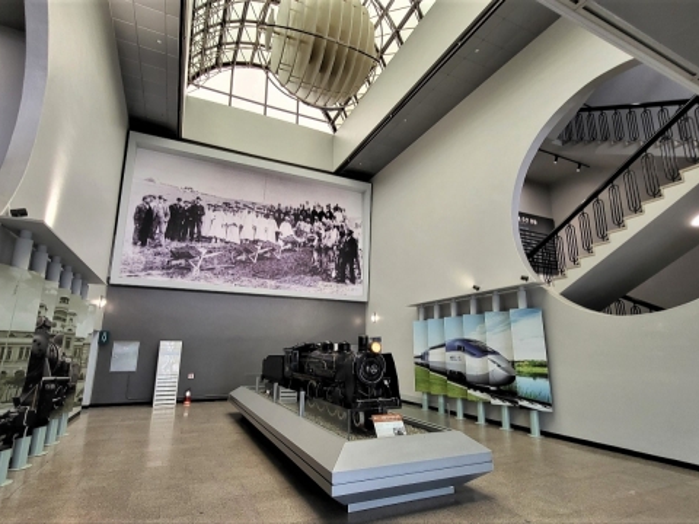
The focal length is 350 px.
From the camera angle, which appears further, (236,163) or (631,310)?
(236,163)

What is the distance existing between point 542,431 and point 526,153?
5.43 meters

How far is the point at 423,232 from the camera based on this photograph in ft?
34.1

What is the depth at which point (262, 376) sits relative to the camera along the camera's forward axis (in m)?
7.72

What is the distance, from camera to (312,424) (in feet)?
13.8

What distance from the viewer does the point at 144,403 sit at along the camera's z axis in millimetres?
9797

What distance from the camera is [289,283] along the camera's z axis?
12.0m

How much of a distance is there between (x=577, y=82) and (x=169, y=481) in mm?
8940

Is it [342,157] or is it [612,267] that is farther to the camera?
[342,157]

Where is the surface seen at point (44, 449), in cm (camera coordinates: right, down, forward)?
(-428, 262, 491)

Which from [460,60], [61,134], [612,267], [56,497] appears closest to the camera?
[56,497]

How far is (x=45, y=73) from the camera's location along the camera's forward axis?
389 centimetres

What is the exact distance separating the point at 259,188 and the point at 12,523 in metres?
10.4

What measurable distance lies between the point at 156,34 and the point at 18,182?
543 cm

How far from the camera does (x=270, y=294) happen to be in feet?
38.4

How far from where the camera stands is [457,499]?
354 centimetres

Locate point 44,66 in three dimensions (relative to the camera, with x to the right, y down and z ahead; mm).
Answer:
(-3381, -2171, 3883)

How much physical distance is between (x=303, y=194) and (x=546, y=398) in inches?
377

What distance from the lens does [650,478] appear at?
13.9 ft

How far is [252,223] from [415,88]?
6.48 meters

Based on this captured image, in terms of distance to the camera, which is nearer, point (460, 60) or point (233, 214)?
point (460, 60)

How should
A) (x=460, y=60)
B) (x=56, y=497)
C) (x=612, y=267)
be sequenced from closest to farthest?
(x=56, y=497) < (x=612, y=267) < (x=460, y=60)

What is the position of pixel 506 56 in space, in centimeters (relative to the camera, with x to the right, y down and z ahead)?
(358, -472, 816)
